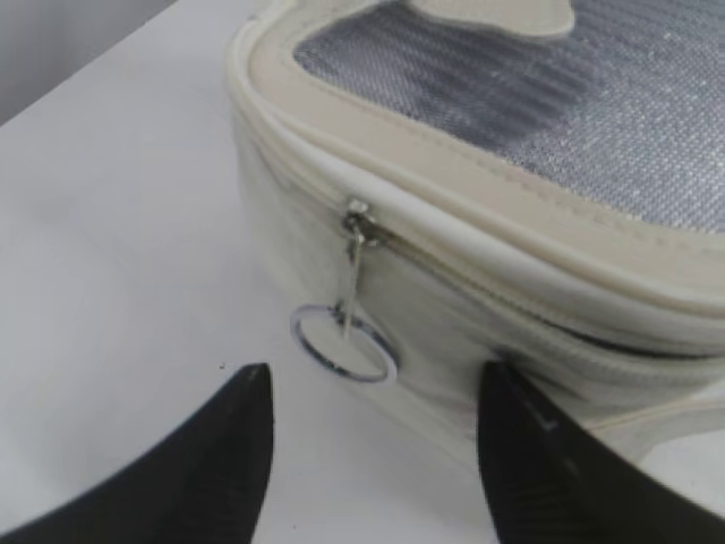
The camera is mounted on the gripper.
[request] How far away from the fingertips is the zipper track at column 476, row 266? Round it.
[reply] 4cm
